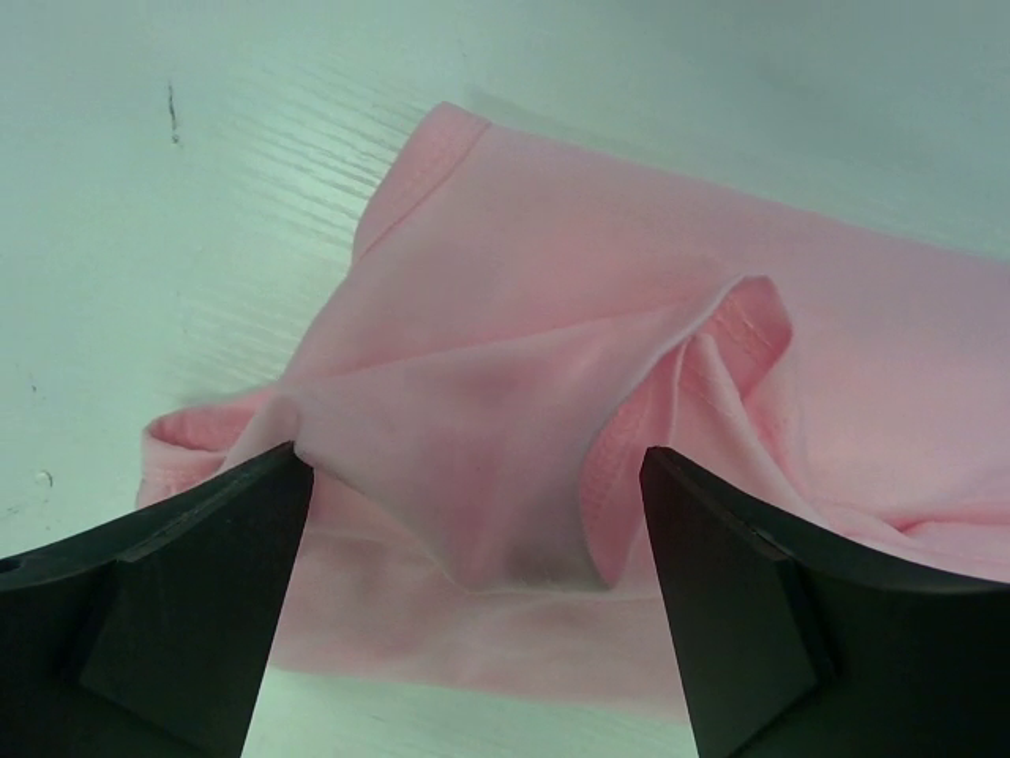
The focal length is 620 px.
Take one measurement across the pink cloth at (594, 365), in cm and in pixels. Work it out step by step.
Physical size: about 17.1 cm
Edge pixels: (552, 700), (621, 161)
Size in the image = sqrt((621 - 552)^2 + (700 - 161)^2) = 543 px
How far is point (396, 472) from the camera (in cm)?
15.2
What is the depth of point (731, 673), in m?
0.094
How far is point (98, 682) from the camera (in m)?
0.072
